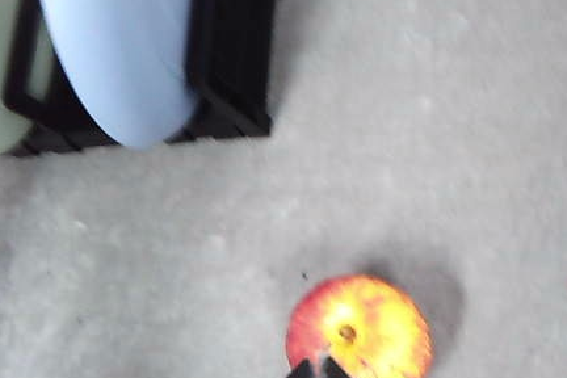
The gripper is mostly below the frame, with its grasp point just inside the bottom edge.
The horizontal offset in the image from the tool tip to the plate near (116, 4) is 9.5 centimeters left.
In this image, the apple near (355, 319) sits on the gripper's right.
